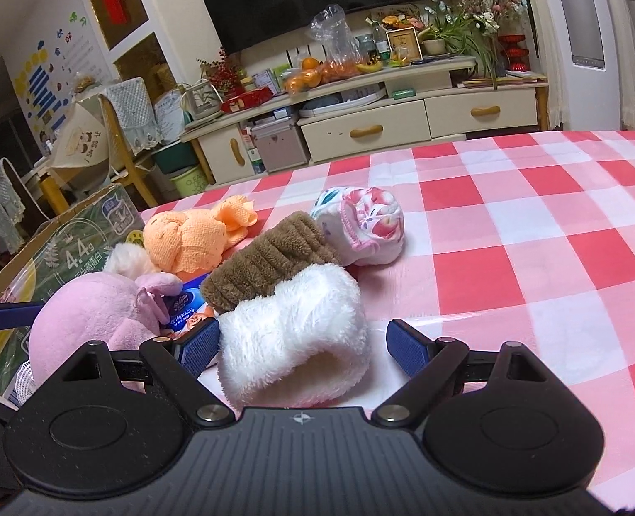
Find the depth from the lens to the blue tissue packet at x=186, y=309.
~181 mm
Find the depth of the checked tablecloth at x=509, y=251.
~170 mm
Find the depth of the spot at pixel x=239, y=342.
~109 mm
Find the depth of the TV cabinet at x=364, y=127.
~1115 mm
